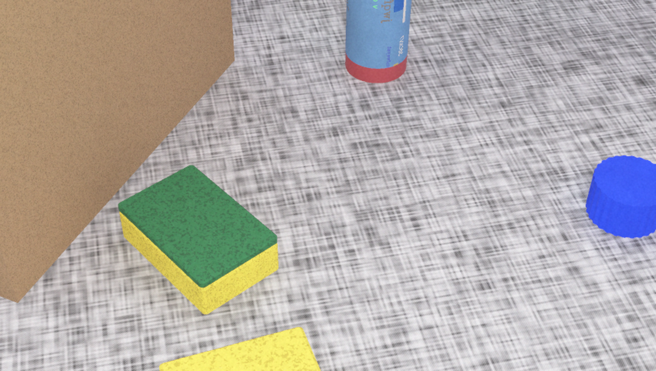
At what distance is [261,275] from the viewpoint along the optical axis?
2.140 feet

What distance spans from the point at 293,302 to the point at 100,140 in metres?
0.176

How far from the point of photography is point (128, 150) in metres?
0.718

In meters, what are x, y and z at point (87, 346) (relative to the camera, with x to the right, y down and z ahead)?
(-0.151, 0.101, 0.616)

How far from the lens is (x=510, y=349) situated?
24.28 inches

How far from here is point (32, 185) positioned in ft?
2.031

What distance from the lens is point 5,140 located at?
0.580m

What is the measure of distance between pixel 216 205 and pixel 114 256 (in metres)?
0.080

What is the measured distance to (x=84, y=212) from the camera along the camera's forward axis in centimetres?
68.7

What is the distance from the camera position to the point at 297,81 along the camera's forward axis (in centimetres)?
82.2

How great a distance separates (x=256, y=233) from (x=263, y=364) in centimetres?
10.4

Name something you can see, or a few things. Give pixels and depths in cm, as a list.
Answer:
- cap [623,196]: 67.6 cm

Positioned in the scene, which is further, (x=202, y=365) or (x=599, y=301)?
(x=599, y=301)

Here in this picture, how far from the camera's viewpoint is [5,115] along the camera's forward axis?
57.3 cm

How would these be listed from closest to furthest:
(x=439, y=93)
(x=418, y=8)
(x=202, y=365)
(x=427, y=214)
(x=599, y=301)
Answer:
(x=202, y=365), (x=599, y=301), (x=427, y=214), (x=439, y=93), (x=418, y=8)

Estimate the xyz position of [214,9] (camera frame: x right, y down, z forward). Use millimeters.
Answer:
(-90, -140, 781)

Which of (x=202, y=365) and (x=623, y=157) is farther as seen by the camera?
(x=623, y=157)

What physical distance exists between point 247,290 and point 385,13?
0.260 meters
